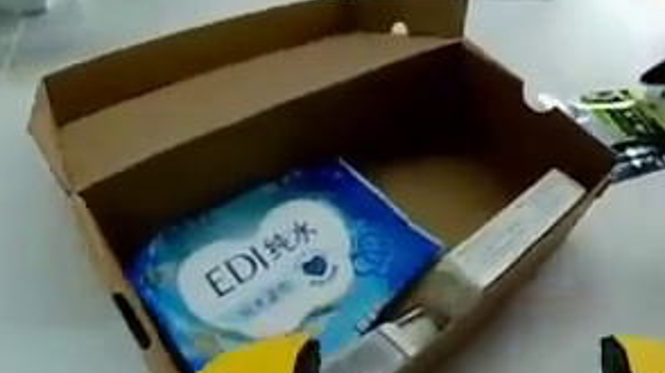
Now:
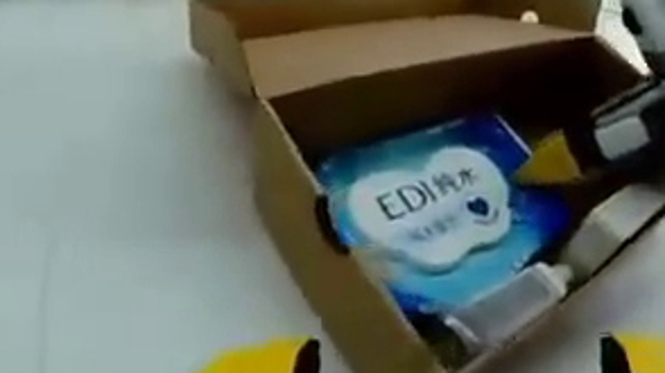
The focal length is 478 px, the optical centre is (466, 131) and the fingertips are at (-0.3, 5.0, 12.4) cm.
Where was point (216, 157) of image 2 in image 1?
[73, 241]
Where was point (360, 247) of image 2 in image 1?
[189, 330]
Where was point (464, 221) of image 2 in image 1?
[298, 285]
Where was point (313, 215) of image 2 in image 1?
[119, 311]
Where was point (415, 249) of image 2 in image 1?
[245, 325]
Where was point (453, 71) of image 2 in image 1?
[294, 113]
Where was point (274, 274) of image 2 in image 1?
[126, 357]
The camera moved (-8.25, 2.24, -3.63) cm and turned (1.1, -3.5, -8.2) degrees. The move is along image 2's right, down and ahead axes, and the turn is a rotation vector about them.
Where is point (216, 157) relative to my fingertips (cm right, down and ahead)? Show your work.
In image 1: (73, 241)
Lens distortion: too large to triangulate
Depth ≈ 28.3 cm
Right of the camera ≈ -16.4 cm
Down from the camera ≈ 1.7 cm
From the fingertips = (right, down, depth) − fingertips = (-16.4, 1.7, 28.3) − (-0.3, 5.0, 12.4) = (-16.1, -3.3, 15.9) cm
Between the fingers? no
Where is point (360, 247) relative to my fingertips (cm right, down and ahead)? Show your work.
In image 1: (189, 330)
Lens distortion: too large to triangulate
Depth ≈ 24.4 cm
Right of the camera ≈ -5.6 cm
Down from the camera ≈ 6.2 cm
From the fingertips = (right, down, depth) − fingertips = (-5.6, 6.2, 24.4) − (-0.3, 5.0, 12.4) = (-5.3, 1.2, 12.0) cm
Between the fingers? no
